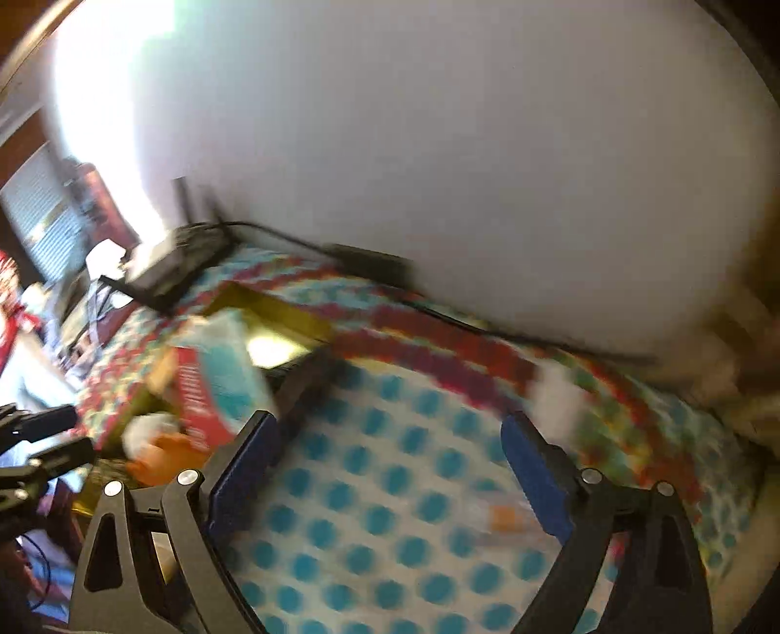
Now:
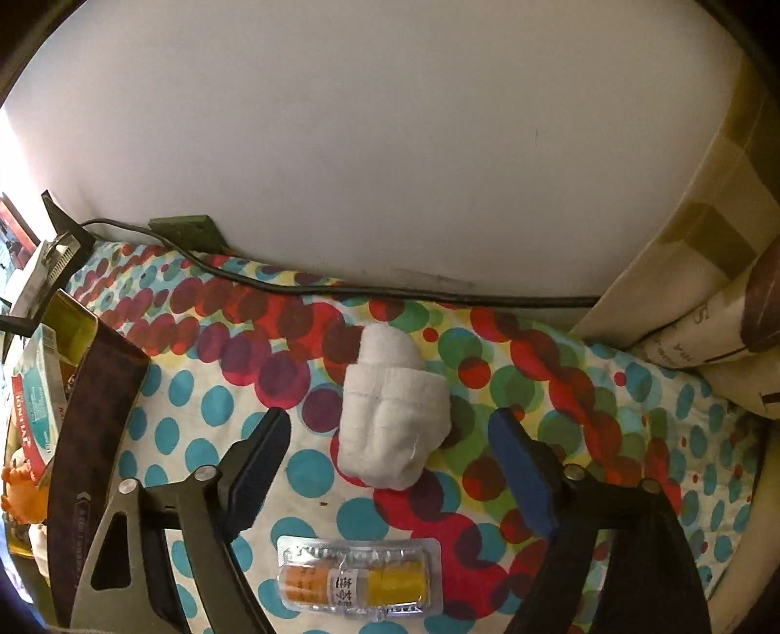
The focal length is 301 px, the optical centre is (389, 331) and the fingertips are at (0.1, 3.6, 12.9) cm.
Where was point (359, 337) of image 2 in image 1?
[529, 368]
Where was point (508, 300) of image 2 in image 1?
[605, 354]
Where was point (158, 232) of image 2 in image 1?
[337, 255]
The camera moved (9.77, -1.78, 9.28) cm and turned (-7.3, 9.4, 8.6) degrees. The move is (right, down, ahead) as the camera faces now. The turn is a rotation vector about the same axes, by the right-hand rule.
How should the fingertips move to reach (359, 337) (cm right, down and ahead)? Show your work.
Same point in image 1: (529, 368)
Lens distortion: too large to triangulate
Depth ≈ 16.1 cm
Right of the camera = (x - centre x) × depth / focal length = (359 - 389) × 16.1 / 301 = -1.6 cm
Down from the camera = (y - centre y) × depth / focal length = (337 - 331) × 16.1 / 301 = 0.3 cm
Offset = (right, down, depth) - fingertips = (-1.6, 0.3, 16.1) - (0.1, 3.6, 12.9) = (-1.7, -3.3, 3.2) cm
Would the fingertips close on that exact spot? no
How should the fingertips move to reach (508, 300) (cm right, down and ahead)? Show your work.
Same point in image 1: (605, 354)
Lens distortion: too large to triangulate
Depth ≈ 14.1 cm
Right of the camera ≈ 5.9 cm
Down from the camera ≈ -1.6 cm
Offset = (right, down, depth) - fingertips = (5.9, -1.6, 14.1) - (0.1, 3.6, 12.9) = (5.8, -5.2, 1.2) cm
Would the fingertips close on that exact spot? no
